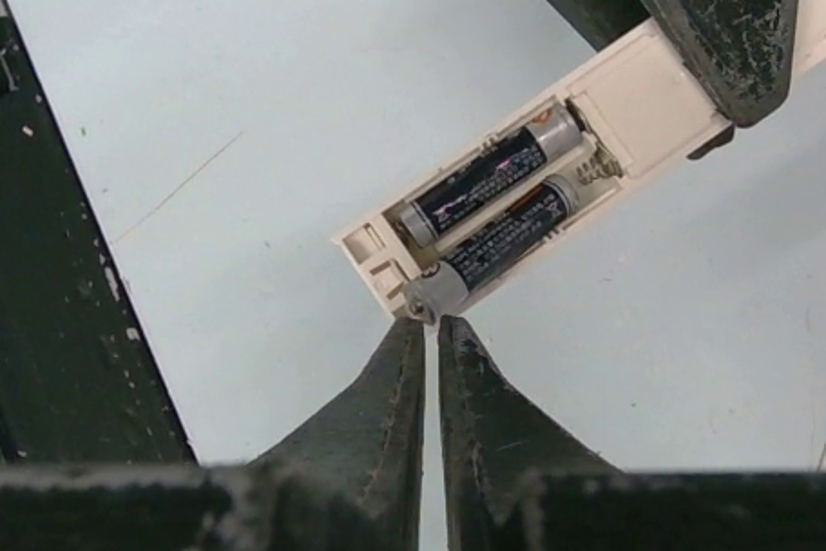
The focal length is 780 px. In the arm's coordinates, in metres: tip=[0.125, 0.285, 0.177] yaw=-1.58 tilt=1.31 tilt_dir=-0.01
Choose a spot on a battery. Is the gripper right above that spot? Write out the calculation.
Battery: at (547, 136)
Where the gripper would land: (431, 465)
Offset right in the picture ~ 0.025 m
Offset up in the picture ~ 0.041 m
Picture right, in the arm's axes = (cos(yaw), sin(yaw)) = (cos(-1.58), sin(-1.58)) = (-0.009, -1.000)
Picture up, in the arm's axes = (-sin(yaw), cos(yaw)) = (1.000, -0.009)
Move = offset right * picture right + offset up * picture up = 0.025 * (-0.009, -1.000) + 0.041 * (1.000, -0.009) = (0.041, -0.025) m
Goal = tip + move = (0.125, 0.285) + (0.041, -0.025) = (0.166, 0.260) m
Distance to move = sqrt(0.041**2 + (-0.025)**2) = 0.048 m
Lined up (within 0.02 m)? 0.048 >= 0.02, so no
